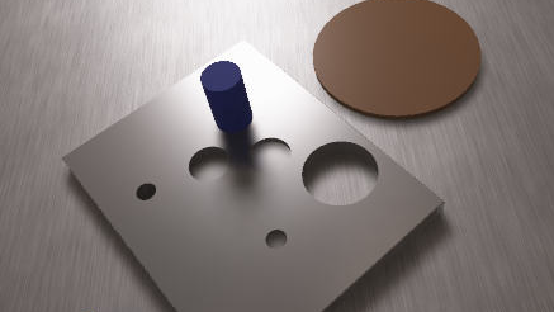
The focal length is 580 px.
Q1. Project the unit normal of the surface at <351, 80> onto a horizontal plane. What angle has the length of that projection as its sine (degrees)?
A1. 0°

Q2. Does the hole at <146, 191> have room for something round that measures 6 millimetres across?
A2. Yes

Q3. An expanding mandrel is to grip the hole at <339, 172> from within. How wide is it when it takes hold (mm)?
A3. 40 millimetres

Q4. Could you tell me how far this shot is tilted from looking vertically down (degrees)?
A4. 36°

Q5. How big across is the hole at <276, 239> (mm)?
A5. 11 millimetres

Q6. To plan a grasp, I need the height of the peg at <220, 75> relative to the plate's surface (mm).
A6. 36 millimetres

